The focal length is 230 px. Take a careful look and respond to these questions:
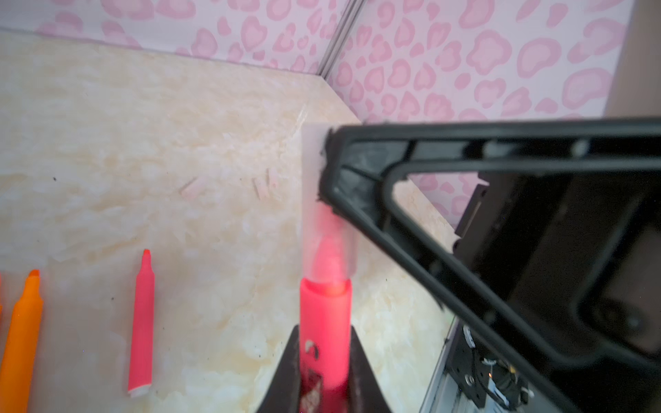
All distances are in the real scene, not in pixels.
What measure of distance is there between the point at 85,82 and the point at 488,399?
2.462ft

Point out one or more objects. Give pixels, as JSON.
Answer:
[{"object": "pink-red pen", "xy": [324, 307]}, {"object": "translucent cap", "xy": [312, 171]}]

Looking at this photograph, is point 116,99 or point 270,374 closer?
point 270,374

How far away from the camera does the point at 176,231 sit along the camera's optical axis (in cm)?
28.1

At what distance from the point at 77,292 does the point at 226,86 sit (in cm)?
42.1

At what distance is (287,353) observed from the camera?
0.065 m

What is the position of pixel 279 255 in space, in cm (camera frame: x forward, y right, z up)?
(33.0, -6.1, -6.6)

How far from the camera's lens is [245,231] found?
32.7 cm

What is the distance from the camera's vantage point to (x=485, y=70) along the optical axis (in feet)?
1.841

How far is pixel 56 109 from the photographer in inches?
11.49

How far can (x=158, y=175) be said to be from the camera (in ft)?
1.015

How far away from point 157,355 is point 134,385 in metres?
0.026

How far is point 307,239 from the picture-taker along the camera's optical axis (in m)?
0.062

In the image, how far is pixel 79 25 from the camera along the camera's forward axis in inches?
15.05

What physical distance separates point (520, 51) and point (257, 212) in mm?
655

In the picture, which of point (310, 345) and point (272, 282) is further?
point (272, 282)

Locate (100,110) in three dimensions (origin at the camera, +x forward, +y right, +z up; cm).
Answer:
(32.0, -30.5, 12.4)

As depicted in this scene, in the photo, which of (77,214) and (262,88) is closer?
(77,214)
